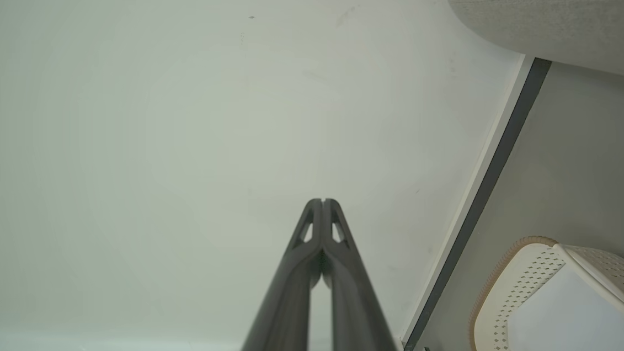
The spot at pixel 161,280 is how far from the camera? Tell me briefly.

797 mm, roughly.

Distance from camera to the spot at pixel 445,276: does it exceed 600 mm?

Yes.

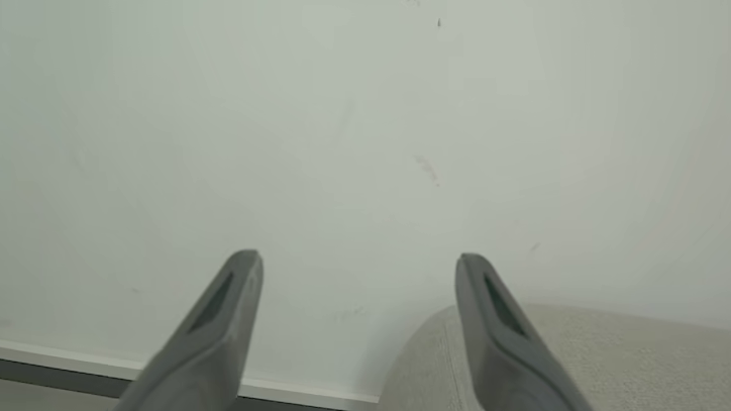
The spot at pixel 446,13 is how far from the camera? Tell me briefly.

554 mm, roughly.

Distance from camera to the spot at pixel 663,287: does it exceed 500 mm?

Yes.

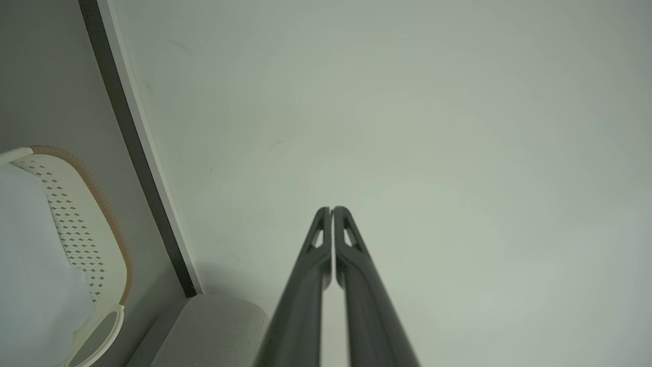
The spot at pixel 76,129 is how far from the camera? Tell me briefly.

475 mm, roughly.

Distance from camera to the spot at pixel 544,229: does it exceed 300 mm?

Yes.

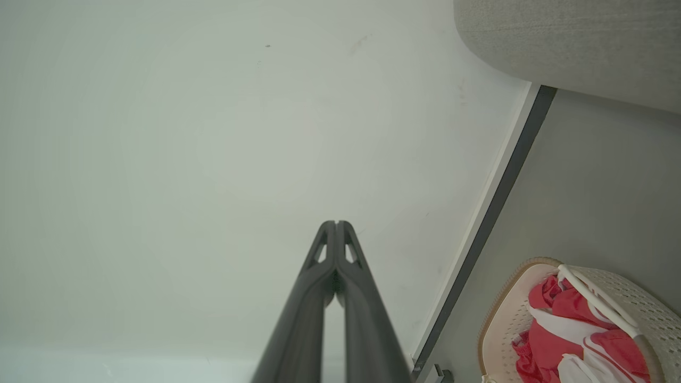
The spot at pixel 362,94 is how far from the camera? Tell me briefly.

523 mm, roughly.

Distance from camera to the spot at pixel 572,97: does it exceed 800 mm?

No.

